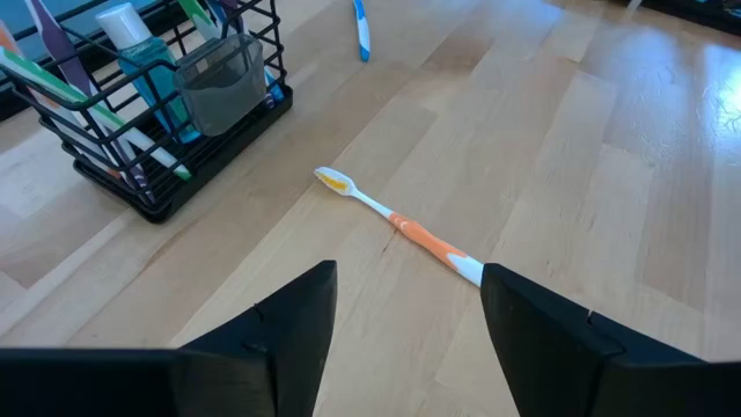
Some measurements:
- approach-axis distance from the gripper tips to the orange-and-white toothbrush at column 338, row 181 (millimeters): 171
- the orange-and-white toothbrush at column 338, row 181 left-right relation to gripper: left
